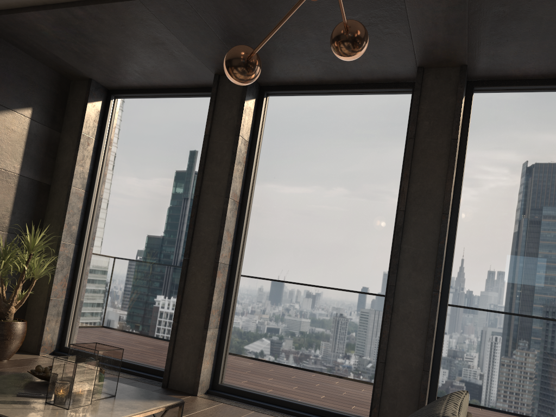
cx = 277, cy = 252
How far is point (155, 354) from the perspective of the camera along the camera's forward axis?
189 inches

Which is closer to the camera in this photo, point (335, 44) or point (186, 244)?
point (335, 44)

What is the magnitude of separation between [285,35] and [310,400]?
3.03 metres

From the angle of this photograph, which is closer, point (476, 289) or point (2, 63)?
point (476, 289)

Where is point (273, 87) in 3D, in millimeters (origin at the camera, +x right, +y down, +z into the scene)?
(-40, -1608, 4680)

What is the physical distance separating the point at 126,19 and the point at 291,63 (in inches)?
55.1

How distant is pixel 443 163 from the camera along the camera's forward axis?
3.77 metres

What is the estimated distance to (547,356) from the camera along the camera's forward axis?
3575 millimetres

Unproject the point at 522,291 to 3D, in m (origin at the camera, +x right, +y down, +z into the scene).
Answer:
(1.88, 0.30, 3.69)

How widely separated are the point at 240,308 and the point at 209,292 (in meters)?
0.37

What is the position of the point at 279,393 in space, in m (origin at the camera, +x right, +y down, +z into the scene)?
(0.01, 1.26, 4.29)

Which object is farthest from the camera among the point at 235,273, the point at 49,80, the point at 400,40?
the point at 49,80

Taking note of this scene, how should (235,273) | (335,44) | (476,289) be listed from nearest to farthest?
(335,44) < (476,289) < (235,273)

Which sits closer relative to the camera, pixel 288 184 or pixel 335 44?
pixel 335 44

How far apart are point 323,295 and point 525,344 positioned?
64.1 inches

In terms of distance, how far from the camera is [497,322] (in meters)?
3.72

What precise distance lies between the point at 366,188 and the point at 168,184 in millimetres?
2098

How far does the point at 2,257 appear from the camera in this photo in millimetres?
4305

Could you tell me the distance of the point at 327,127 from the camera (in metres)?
4.46

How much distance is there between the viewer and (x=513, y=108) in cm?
389

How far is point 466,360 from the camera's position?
377cm

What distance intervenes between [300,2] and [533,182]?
2.78m

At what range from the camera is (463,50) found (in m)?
3.59
